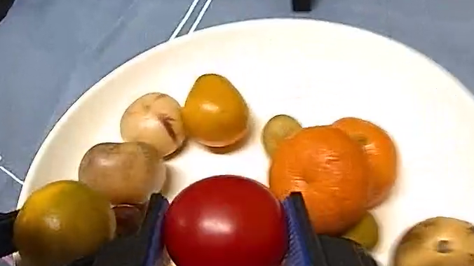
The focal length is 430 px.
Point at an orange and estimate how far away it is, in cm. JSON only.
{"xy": [318, 163], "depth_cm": 16.3}
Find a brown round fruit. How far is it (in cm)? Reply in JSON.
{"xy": [443, 257], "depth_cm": 14.9}
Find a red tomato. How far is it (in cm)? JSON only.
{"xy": [225, 226], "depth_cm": 10.0}
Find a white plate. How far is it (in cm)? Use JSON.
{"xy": [314, 71], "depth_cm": 27.2}
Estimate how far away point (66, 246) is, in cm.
14.4
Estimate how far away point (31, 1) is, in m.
0.439
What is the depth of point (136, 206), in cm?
20.8
